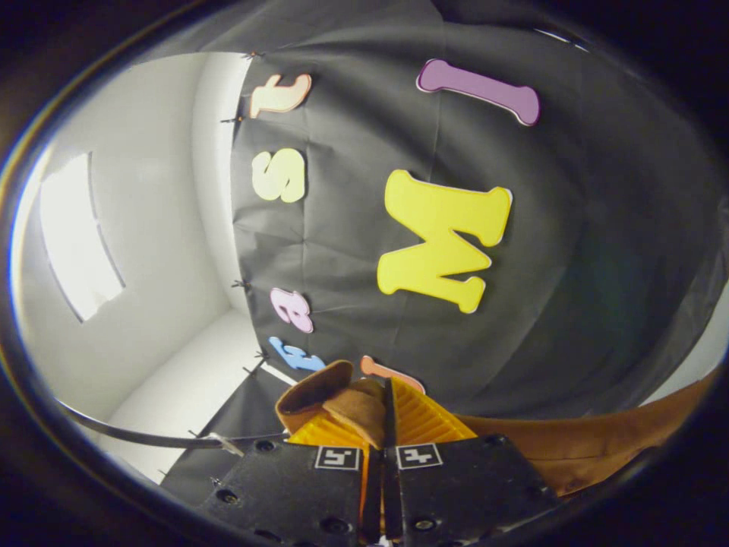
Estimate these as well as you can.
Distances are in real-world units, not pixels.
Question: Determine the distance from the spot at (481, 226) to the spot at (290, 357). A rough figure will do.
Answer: approx. 102 centimeters

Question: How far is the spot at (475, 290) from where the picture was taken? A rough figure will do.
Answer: approx. 58 centimeters

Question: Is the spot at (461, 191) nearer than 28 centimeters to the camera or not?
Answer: no

